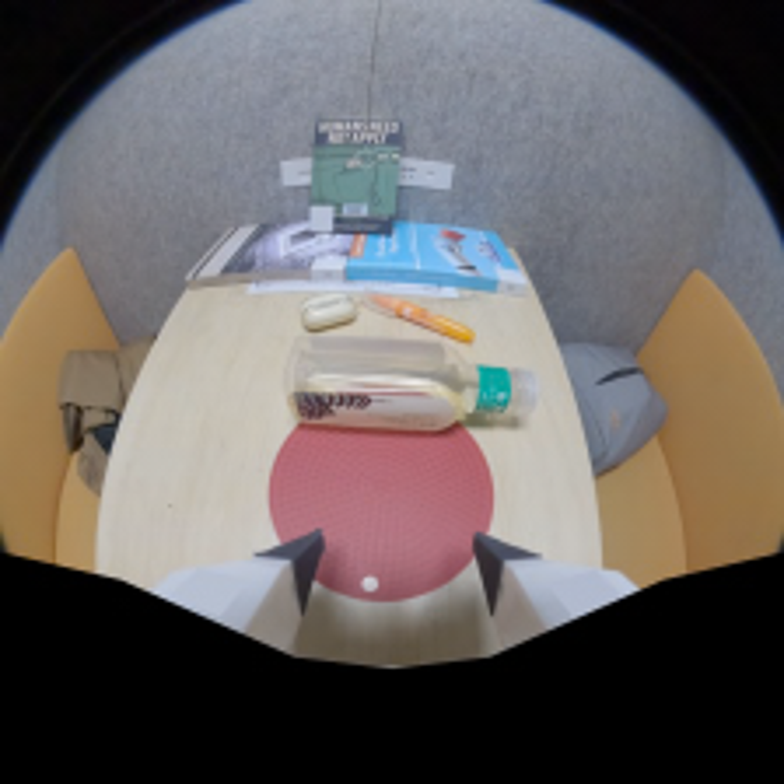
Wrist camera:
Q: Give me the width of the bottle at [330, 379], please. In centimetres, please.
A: 7cm, roughly.
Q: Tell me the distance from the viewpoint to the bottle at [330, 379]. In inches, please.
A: It's 8in away.
